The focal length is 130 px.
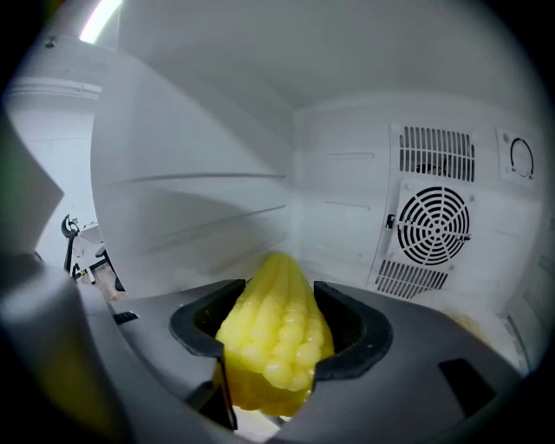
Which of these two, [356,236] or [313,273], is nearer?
[356,236]

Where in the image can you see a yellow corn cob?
[273, 342]

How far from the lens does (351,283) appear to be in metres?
0.151

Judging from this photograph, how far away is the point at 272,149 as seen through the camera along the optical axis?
131 mm

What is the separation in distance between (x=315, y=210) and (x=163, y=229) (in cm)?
15.6

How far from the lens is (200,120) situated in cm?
7.4

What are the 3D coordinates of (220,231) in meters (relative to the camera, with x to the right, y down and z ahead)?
(-0.049, 0.011, 0.106)

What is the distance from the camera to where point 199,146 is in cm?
7.9

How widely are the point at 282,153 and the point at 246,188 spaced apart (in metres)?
0.062

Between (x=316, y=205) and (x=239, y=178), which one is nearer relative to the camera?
(x=239, y=178)

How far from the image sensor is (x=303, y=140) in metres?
0.144

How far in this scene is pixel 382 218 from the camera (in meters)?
0.117

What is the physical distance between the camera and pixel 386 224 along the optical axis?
11.5 centimetres

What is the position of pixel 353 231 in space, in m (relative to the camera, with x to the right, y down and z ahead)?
(0.087, 0.015, 0.140)

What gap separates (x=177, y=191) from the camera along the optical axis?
0.075 m

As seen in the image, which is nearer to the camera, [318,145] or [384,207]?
[384,207]

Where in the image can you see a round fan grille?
(428,225)

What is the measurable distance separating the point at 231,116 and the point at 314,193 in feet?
0.399

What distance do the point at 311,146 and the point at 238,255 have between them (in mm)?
146
